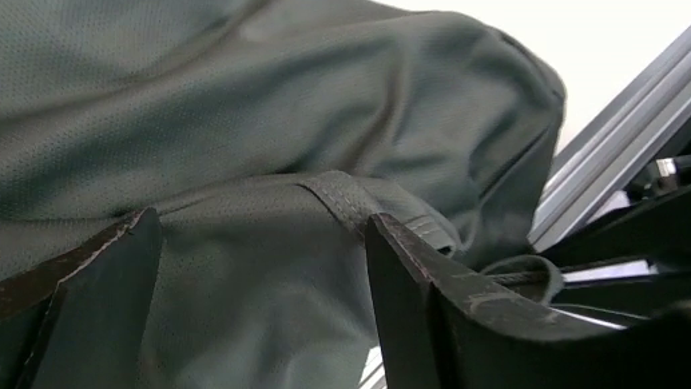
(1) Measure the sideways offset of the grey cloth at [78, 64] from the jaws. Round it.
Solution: left by 5 centimeters
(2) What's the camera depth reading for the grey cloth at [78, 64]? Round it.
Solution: 15 centimeters
